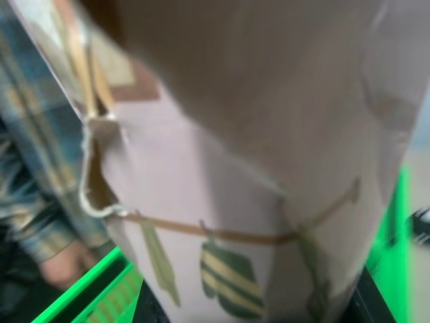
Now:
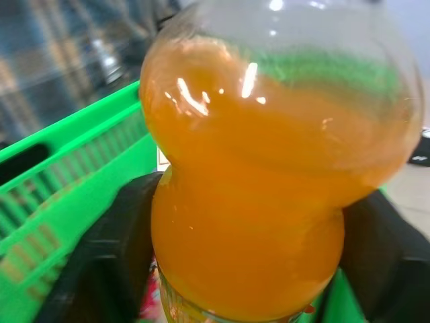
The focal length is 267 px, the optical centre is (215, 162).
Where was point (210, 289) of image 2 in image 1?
out of view
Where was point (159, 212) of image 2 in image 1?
out of view
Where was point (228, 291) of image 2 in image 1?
out of view
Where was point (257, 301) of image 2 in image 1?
out of view
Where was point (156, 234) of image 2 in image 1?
out of view
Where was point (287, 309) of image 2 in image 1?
out of view
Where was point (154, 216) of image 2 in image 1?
out of view
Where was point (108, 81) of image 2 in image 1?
hidden
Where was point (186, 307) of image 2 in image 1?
out of view
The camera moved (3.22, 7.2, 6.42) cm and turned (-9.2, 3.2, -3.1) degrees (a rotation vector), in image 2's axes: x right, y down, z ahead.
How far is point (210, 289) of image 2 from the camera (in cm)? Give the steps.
Match in image 1: out of view, so can't triangulate
Depth by eye ≈ 6.5 cm
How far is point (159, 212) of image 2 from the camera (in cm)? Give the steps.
Match in image 1: out of view, so can't triangulate
Depth by eye ≈ 7.0 cm
